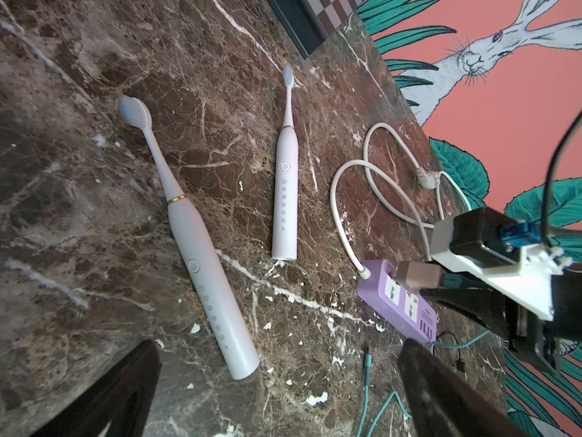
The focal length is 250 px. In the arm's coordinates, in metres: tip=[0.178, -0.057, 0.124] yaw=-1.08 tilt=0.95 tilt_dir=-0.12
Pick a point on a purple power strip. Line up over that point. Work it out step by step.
Purple power strip: at (394, 300)
Where the gripper would land: (180, 318)
Offset right in the picture ≈ 0.256 m
Offset up in the picture ≈ 0.002 m
Picture right, in the arm's axes = (cos(yaw), sin(yaw)) = (cos(-1.08), sin(-1.08)) = (0.471, -0.882)
Picture up, in the arm's axes = (-sin(yaw), cos(yaw)) = (0.882, 0.471)
Move = offset right × picture right + offset up × picture up = 0.256 × (0.471, -0.882) + 0.002 × (0.882, 0.471) = (0.122, -0.225) m
Target = tip + move = (0.178, -0.057) + (0.122, -0.225) = (0.300, -0.282) m
Distance to move = √(0.122² + (-0.225)²) = 0.256 m
Lined up to begin with (within 0.02 m)? 0.256 ≥ 0.02, so no
